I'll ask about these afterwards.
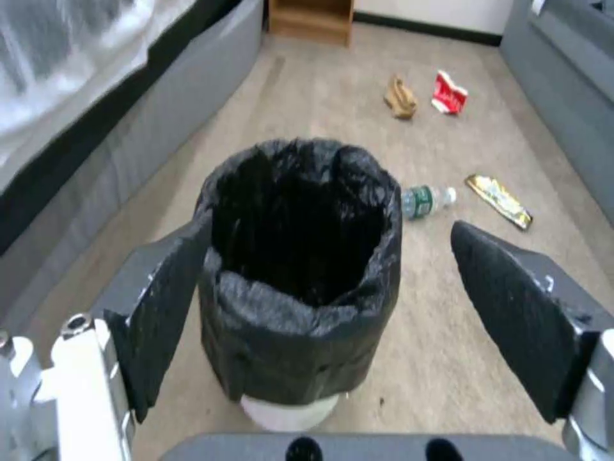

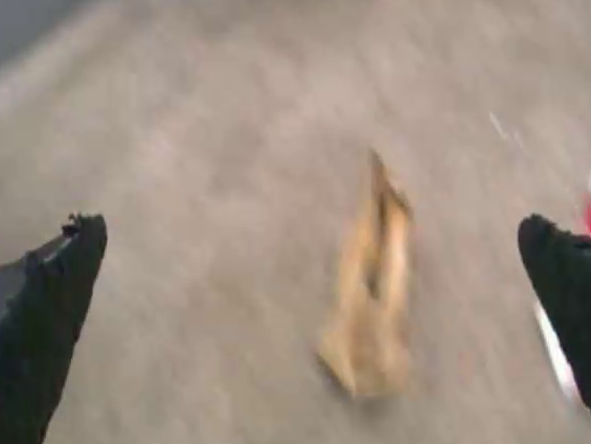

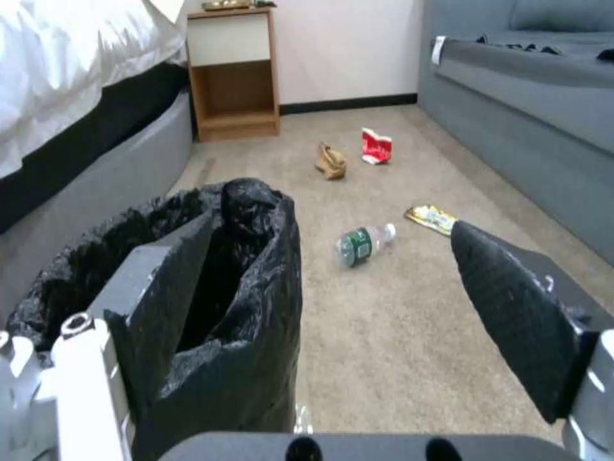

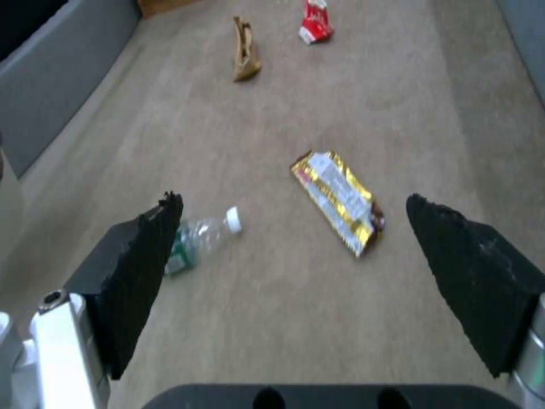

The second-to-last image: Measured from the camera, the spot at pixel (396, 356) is 22.0 inches away.
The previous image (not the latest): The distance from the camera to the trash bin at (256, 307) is 9.4 inches.
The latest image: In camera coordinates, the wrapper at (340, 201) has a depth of 17.2 inches.
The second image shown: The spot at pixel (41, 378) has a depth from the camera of 3.5 inches.
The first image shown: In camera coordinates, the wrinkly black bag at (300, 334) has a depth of 11.8 inches.
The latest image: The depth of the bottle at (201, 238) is 17.7 inches.
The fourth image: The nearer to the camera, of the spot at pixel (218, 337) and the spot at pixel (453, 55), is the spot at pixel (218, 337).
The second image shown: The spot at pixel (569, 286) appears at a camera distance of 4.1 inches.
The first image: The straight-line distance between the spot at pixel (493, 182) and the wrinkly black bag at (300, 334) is 34.3 inches.
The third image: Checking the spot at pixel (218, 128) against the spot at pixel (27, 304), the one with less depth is the spot at pixel (27, 304).
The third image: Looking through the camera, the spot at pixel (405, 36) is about 67.4 inches away.
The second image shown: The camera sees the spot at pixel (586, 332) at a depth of 3.9 inches.
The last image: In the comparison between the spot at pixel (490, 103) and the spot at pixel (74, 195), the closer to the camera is the spot at pixel (490, 103).
